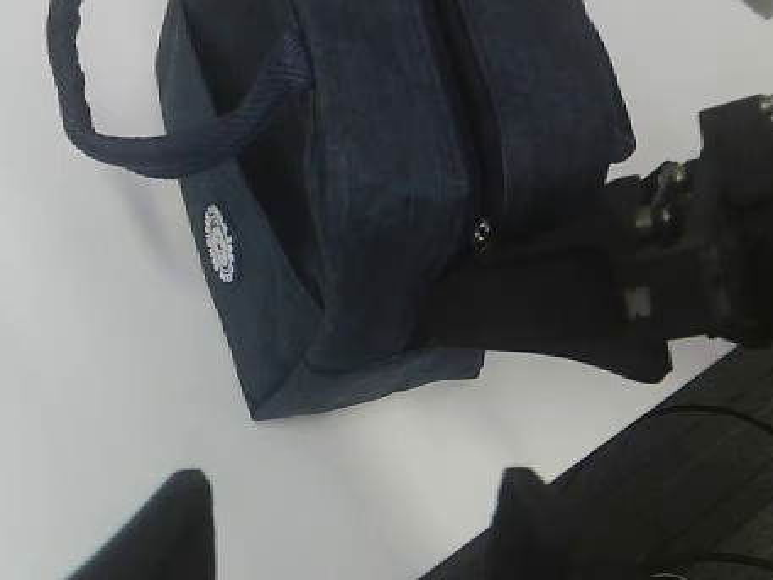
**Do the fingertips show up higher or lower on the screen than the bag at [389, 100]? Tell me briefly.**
The fingertips are lower in the picture.

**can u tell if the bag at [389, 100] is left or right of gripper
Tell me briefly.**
The answer is right.

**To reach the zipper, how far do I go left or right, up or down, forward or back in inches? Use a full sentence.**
The fingertips need to go 1.4 inches to the right, 1.9 inches up and 7.1 inches forward.

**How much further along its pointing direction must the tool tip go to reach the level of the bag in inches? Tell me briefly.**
6.5 inches or so.

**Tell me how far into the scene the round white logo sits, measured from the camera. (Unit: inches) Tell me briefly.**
It's roughly 14.8 inches from the lens.

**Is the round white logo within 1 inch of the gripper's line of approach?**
no

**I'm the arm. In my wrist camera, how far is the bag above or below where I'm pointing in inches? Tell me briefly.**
I'd say 1.6 inches up.

